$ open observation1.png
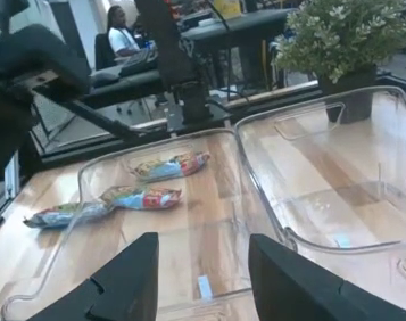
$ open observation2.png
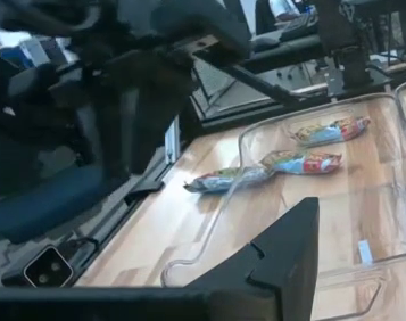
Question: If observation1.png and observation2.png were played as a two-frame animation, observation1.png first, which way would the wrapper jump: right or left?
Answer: Right

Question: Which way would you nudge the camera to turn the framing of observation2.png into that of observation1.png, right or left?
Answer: Right

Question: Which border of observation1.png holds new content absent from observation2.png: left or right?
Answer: Right

